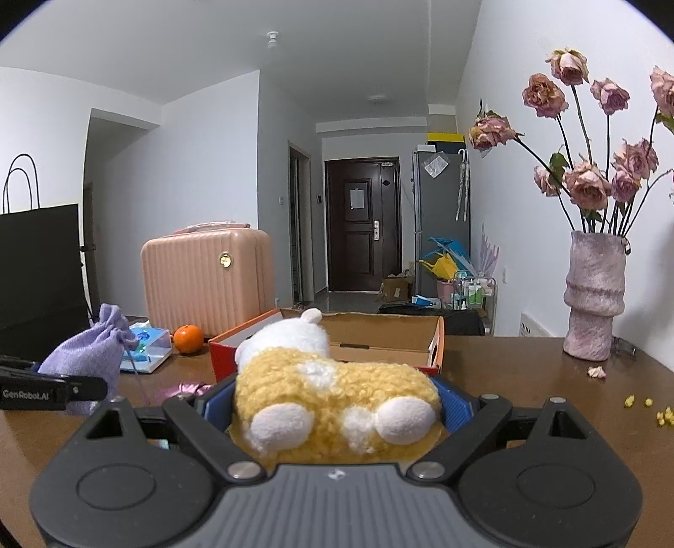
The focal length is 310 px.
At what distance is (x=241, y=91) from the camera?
2.506 meters

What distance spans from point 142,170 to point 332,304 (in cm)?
303.0

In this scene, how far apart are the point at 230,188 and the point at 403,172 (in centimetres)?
275.9

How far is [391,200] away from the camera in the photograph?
458.4 cm

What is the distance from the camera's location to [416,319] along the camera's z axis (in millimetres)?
552

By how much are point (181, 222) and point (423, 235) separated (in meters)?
2.505

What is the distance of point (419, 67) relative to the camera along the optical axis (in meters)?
2.402

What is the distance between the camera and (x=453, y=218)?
9.305 ft

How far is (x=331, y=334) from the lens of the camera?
2.012ft

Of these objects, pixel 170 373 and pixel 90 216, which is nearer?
pixel 170 373

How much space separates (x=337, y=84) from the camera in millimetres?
2929

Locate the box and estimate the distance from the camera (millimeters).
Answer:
(358, 344), 599 millimeters

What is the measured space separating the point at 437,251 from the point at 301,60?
7.511 ft

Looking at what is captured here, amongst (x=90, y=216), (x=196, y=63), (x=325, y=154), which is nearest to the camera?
(x=196, y=63)

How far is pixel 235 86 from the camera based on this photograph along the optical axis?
250.5 cm

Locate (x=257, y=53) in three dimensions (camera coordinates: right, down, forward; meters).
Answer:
(-0.737, -2.283, 2.104)

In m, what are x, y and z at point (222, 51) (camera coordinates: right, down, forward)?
(-1.031, -2.244, 1.964)

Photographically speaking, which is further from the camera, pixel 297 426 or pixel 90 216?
pixel 90 216

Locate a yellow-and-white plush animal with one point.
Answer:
(333, 401)
